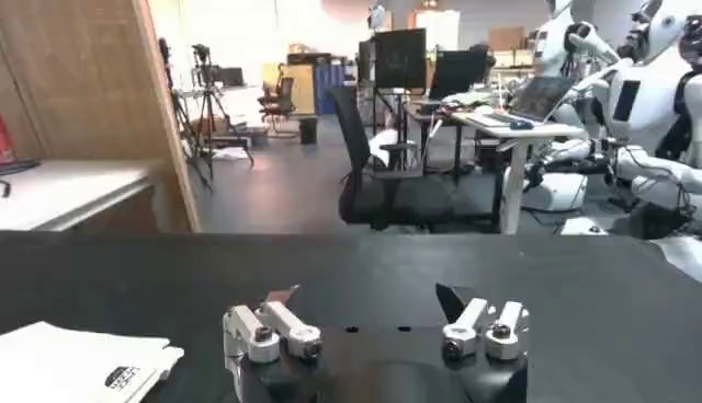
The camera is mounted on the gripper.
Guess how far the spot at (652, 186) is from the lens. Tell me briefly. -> Close to 138.1 centimeters.
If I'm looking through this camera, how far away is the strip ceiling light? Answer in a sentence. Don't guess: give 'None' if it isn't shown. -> None
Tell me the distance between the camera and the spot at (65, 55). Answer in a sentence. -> That's 131.8 centimeters.
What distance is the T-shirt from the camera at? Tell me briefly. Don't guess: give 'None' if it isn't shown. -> Maybe 38.2 centimeters.
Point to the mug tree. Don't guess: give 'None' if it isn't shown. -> None
